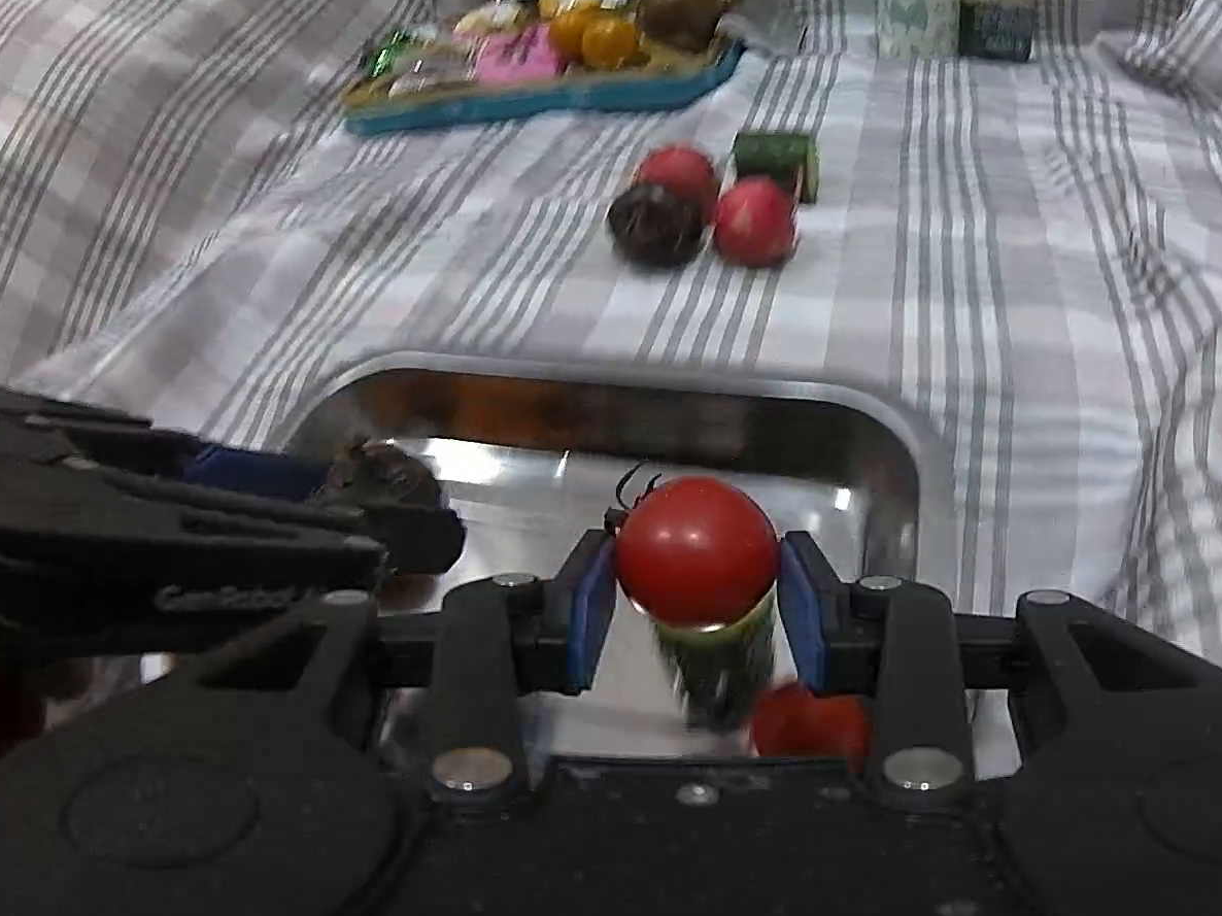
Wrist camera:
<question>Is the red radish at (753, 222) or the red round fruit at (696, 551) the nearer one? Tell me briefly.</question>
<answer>It looks like the red round fruit is nearer.</answer>
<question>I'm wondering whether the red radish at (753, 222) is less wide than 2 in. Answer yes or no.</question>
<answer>Yes</answer>
